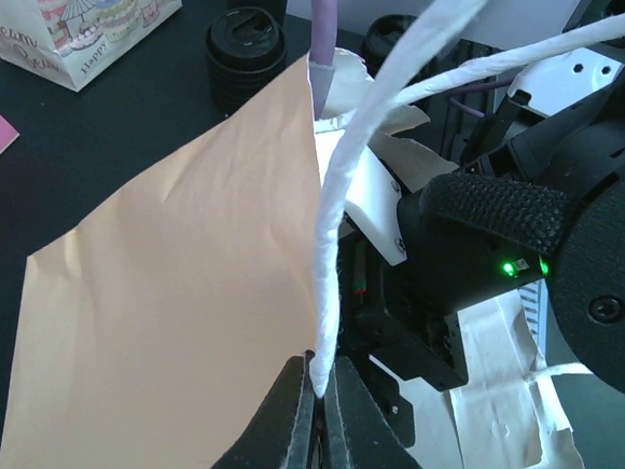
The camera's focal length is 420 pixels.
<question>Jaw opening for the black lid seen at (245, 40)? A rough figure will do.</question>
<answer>0.08 meters</answer>
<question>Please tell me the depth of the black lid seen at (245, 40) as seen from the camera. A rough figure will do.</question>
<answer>0.44 meters</answer>
